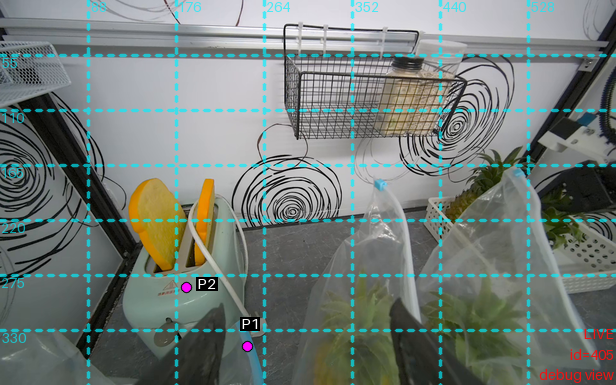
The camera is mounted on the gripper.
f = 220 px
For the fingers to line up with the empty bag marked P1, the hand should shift 81 mm left.
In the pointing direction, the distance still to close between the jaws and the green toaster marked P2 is 134 mm.
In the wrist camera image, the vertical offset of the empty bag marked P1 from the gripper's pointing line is 224 mm down.
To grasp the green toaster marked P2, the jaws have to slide left.
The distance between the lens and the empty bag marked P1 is 299 mm.
